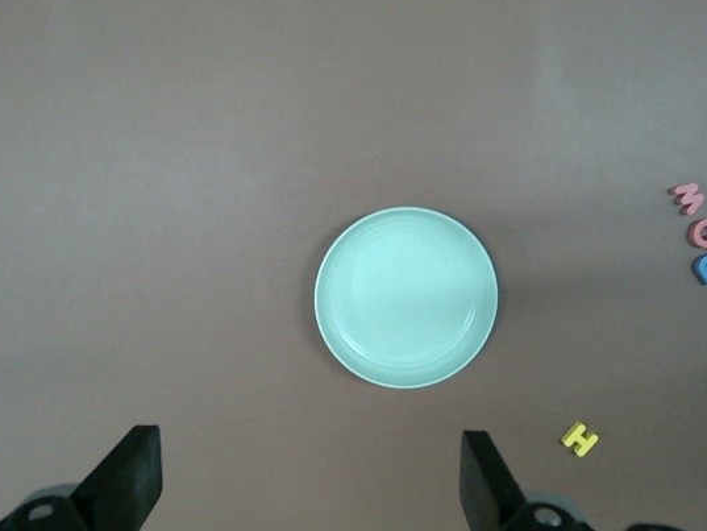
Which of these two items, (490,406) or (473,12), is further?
(490,406)

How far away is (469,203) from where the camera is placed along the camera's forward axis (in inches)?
22.47

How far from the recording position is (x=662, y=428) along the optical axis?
60.9 cm

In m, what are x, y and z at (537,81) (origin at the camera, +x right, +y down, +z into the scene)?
(0.201, -0.202, 0.557)

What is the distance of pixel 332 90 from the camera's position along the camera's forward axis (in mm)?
552

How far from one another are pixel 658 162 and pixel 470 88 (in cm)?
22.8

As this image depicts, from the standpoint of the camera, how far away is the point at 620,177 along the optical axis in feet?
1.878

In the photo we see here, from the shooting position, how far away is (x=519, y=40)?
1.811ft

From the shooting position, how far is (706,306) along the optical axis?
59.3cm

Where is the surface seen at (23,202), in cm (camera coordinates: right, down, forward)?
(-36.7, -7.0, 55.5)

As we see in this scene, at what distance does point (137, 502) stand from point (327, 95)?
19.15 inches

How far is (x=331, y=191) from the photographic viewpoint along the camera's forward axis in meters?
0.565

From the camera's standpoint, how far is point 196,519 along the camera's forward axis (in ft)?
1.989

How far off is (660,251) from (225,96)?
1.696 feet

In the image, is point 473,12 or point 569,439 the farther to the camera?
point 569,439

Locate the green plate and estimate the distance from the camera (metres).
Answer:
(406, 297), 0.575 metres

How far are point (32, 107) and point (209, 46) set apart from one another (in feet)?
0.673
